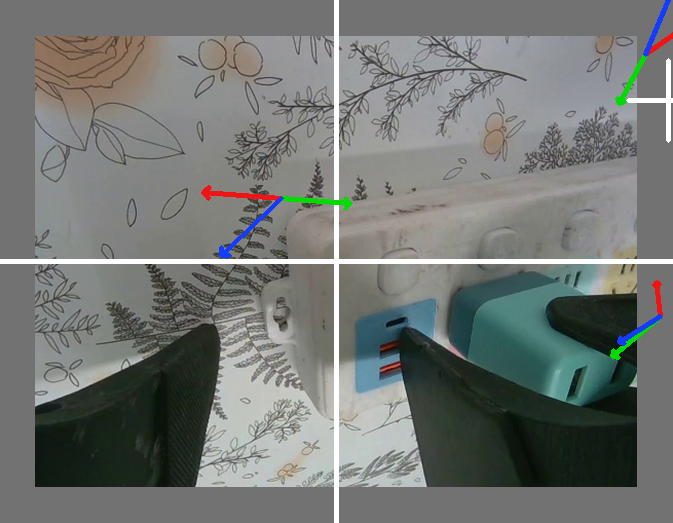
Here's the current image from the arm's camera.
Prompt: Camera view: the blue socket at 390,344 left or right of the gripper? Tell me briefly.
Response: Right.

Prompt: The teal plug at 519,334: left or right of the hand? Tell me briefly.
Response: Hmm, right.

